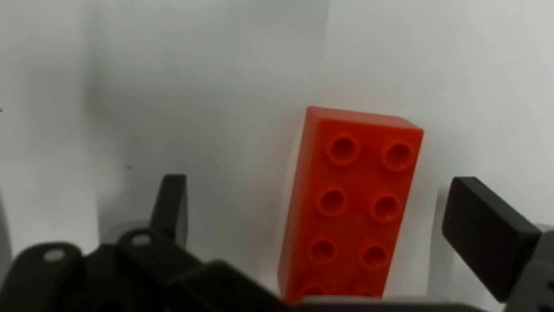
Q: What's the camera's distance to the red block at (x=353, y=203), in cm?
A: 13.9 centimetres.
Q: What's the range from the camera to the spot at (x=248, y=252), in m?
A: 0.163 metres.
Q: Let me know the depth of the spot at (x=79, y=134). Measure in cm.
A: 14.9 centimetres.
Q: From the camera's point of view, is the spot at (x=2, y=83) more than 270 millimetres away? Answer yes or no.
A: No.
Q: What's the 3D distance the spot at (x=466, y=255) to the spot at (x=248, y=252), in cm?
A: 6.8 centimetres.
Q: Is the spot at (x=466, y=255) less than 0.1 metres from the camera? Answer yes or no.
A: No.
